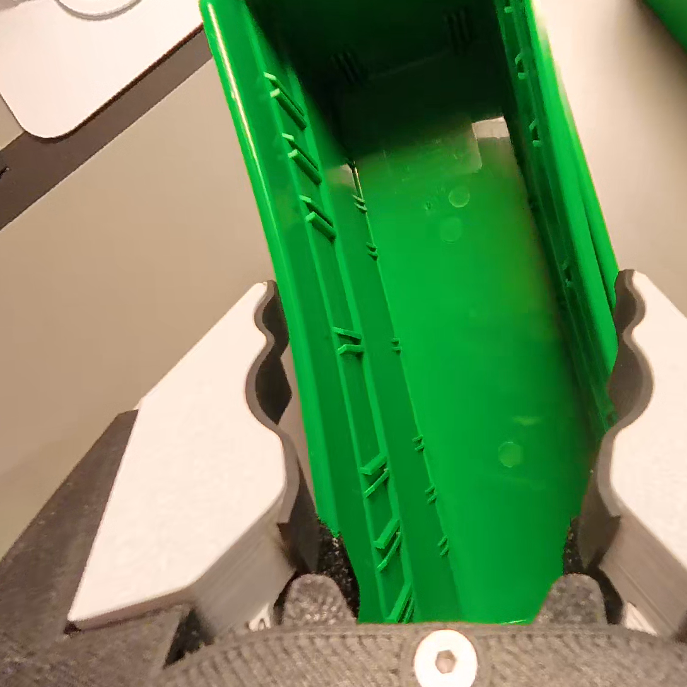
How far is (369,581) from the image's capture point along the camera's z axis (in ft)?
0.510

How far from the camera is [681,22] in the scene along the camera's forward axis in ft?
0.776

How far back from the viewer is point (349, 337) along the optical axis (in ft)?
0.603

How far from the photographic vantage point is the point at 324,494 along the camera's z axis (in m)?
0.148

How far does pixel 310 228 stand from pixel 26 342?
0.277m

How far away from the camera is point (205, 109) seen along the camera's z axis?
348mm

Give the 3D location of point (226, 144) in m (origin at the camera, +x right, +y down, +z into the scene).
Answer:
(-0.069, -0.128, 0.341)

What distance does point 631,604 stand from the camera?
64 mm

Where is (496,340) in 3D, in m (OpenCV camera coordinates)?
(0.070, -0.002, 0.218)

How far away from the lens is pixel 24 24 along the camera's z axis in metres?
0.393

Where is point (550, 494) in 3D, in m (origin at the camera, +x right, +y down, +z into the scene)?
(0.091, 0.065, 0.209)

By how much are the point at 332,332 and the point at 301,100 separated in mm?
103

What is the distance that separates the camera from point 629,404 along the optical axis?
87mm

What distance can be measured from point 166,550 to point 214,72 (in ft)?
1.142

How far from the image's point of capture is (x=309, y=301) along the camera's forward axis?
0.528ft
